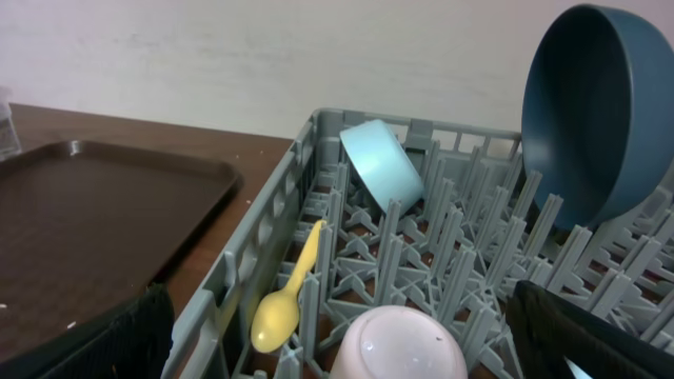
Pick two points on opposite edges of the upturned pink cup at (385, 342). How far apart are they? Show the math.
Physical span ≈ 5.4 cm
Edge pixels: (342, 342), (455, 342)
Span in the image = 455 − 342 = 113 px
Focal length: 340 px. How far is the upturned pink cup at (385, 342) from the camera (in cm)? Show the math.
Distance = focal length × physical span ÷ span in the image = 340 × 5.4 ÷ 113 = 16.2 cm
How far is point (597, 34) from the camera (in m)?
0.311
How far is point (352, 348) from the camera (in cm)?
15.5
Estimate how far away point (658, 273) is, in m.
0.360
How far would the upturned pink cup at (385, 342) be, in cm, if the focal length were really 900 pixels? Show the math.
Distance = focal length × physical span ÷ span in the image = 900 × 5.4 ÷ 113 = 43.0 cm
